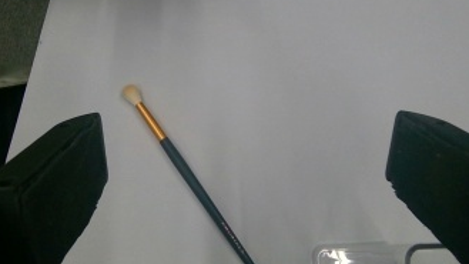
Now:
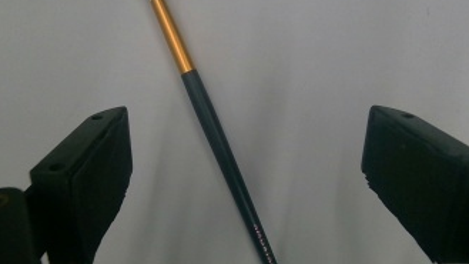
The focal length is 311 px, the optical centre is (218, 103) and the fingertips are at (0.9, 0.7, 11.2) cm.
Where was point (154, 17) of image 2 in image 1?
[138, 114]
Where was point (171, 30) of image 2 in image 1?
[149, 118]
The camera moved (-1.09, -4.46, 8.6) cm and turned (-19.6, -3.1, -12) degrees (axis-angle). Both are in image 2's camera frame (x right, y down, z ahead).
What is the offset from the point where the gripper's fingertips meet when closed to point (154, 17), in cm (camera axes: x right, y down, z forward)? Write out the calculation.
Match in image 1: (138, 114)
Lens distortion: small, but the shift is too small to rely on once the turn is undone
Depth by eye ≈ 14.2 cm
Right of the camera = (x − centre x) × depth ÷ focal length = (154 − 218) × 14.2 ÷ 311 = -2.9 cm
Down from the camera = (y − centre y) × depth ÷ focal length = (17 − 103) × 14.2 ÷ 311 = -3.9 cm
From the fingertips = (right, down, depth) − fingertips = (-2.9, -3.9, 14.2) − (0.9, 0.7, 11.2) = (-3.8, -4.6, 3.0) cm
Between the fingers? no
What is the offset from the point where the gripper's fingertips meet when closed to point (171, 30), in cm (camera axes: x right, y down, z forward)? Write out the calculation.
Match in image 1: (149, 118)
Lens distortion: small
Without the rotation = (149, 118) rotated by (19.6, 3.1, 12) degrees = (173, -4)
Parallax in y = -4 − 30 = -34 px
Pixels from centre = -4 − 103 = -107 px
Depth = (focal length × move down − pixels from centre × move ahead) ÷ parallax = (311 × (-4.46) − (-107) × 8.6) ÷ (-34) = (-1387.06 − (-920.2)) ÷ (-34) = -466.86 ÷ (-34) = 13.7 cm
Right of the camera = (x − centre x) × depth ÷ focal length = (171 − 218) × 13.7 ÷ 311 = -2.1 cm
Down from the camera = (y − centre y) × depth ÷ focal length = (30 − 103) × 13.7 ÷ 311 = -3.2 cm
From the fingertips = (right, down, depth) − fingertips = (-2.1, -3.2, 13.7) − (0.9, 0.7, 11.2) = (-3.0, -3.9, 2.5) cm
Between the fingers? no
